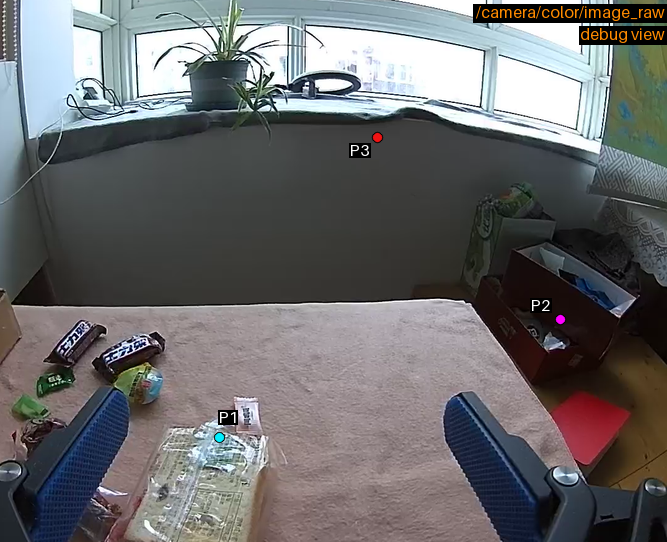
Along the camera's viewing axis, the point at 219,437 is 9.8 inches out.
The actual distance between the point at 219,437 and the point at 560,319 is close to 28.9 inches.
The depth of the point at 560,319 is 28.0 inches.
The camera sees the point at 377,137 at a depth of 31.8 inches.
